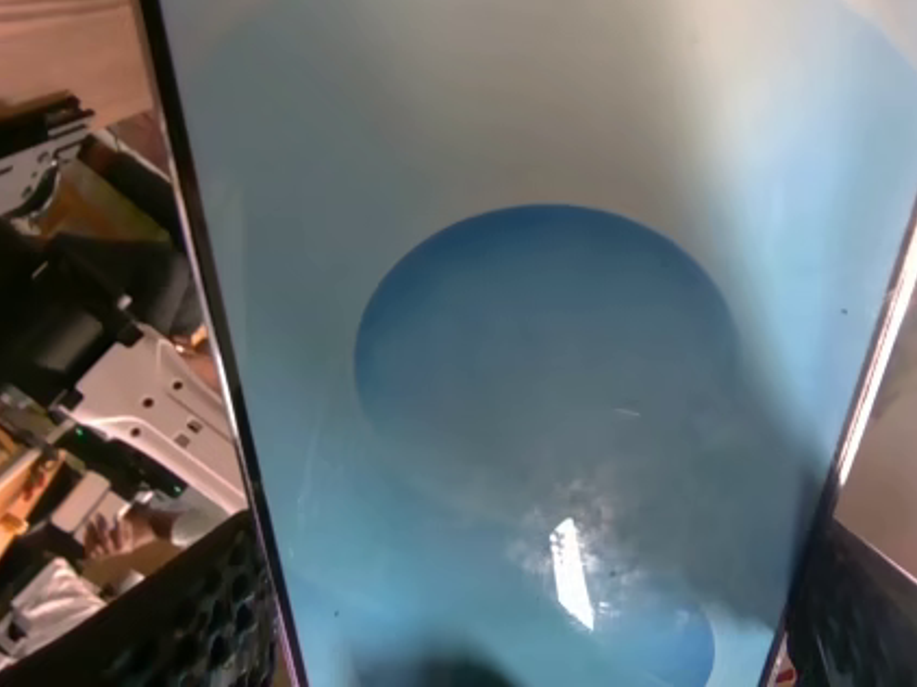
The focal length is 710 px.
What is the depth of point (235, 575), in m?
0.085
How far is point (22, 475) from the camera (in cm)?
153.6
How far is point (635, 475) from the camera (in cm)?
8.2
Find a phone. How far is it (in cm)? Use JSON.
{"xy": [566, 131], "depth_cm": 6.6}
